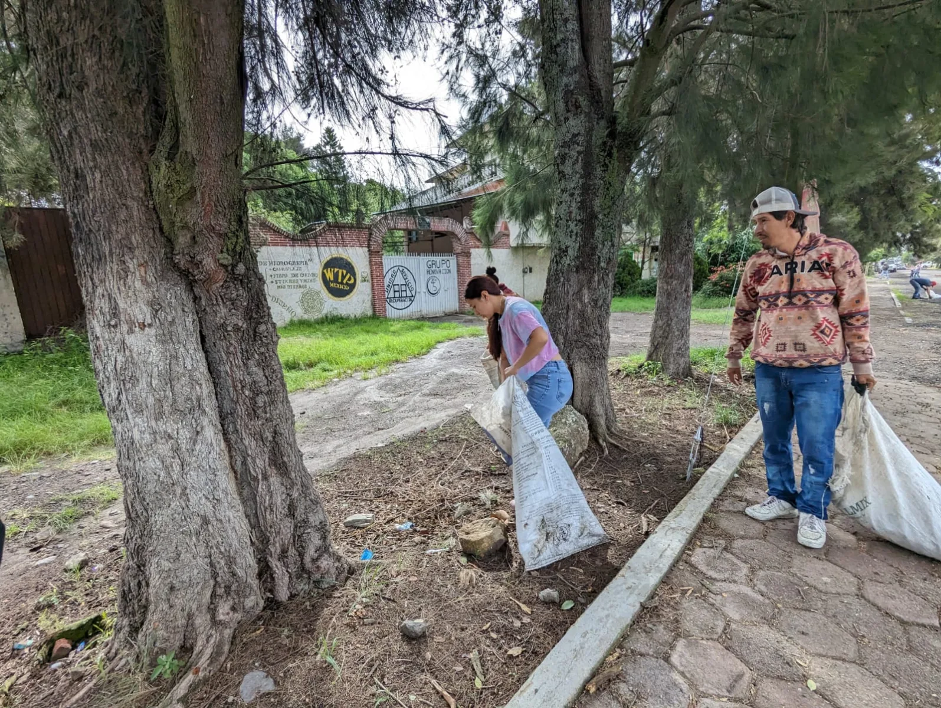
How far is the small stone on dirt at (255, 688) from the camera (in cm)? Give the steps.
Endpoints: (240, 695), (272, 679)
Real span ≈ 12.5 cm
Apparent span = √((272 − 240)² + (695 − 679)²) = 36 px
Focal length ≈ 450 px
Distance = focal length × real span / apparent span = 450 × 12.5 / 36 = 156.2 cm
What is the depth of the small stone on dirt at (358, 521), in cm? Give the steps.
Endpoints: (343, 521), (373, 521)
Real span ≈ 17.5 cm
Apparent span = 373 − 343 = 30 px
Distance = focal length × real span / apparent span = 450 × 17.5 / 30 = 262.5 cm
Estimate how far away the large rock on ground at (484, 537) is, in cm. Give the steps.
Endpoints: (458, 537), (506, 537)
Real span ≈ 23.9 cm
Apparent span = 506 − 458 = 48 px
Distance = focal length × real span / apparent span = 450 × 23.9 / 48 = 224.1 cm
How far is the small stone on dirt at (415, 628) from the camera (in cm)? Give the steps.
Endpoints: (399, 629), (427, 629)
Real span ≈ 10.9 cm
Apparent span = 427 − 399 = 28 px
Distance = focal length × real span / apparent span = 450 × 10.9 / 28 = 175.2 cm
